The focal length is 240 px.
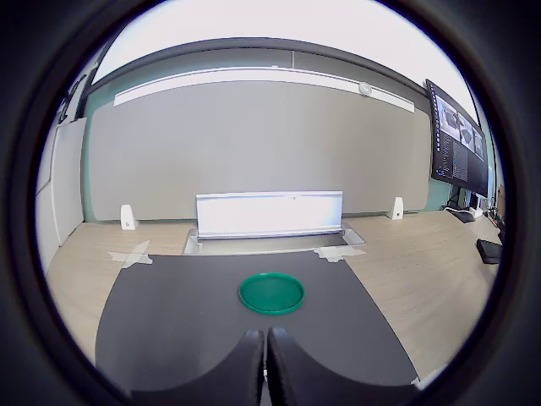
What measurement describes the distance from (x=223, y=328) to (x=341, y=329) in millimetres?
138

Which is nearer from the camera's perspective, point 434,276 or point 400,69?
point 434,276

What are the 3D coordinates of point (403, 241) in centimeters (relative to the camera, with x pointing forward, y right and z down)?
(45.2, 29.3, 7.1)

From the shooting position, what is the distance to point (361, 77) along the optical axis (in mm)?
455

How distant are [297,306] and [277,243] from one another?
22.4 cm

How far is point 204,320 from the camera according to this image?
9.78 inches

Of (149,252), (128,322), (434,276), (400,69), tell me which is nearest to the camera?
(128,322)

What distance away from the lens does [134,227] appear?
46.5cm

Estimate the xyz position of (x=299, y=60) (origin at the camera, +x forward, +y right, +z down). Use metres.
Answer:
(0.429, 0.061, -0.340)

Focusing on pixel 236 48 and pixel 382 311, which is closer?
pixel 382 311

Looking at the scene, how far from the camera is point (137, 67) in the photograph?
1.147ft

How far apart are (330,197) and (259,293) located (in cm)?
29.1

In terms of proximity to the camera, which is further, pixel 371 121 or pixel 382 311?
pixel 371 121

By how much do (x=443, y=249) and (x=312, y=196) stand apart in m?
0.364

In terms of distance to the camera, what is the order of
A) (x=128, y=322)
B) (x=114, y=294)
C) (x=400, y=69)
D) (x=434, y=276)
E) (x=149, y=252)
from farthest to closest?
1. (x=400, y=69)
2. (x=149, y=252)
3. (x=434, y=276)
4. (x=114, y=294)
5. (x=128, y=322)

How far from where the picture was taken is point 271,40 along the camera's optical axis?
1.263 feet

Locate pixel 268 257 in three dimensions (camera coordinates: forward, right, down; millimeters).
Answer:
(397, -7, 79)

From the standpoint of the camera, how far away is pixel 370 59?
0.420 meters

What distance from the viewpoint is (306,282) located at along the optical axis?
33.4cm

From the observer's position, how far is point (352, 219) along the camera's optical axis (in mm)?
570

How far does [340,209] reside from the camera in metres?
0.528

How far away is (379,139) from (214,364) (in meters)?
0.548

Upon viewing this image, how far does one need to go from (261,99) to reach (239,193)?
0.659ft
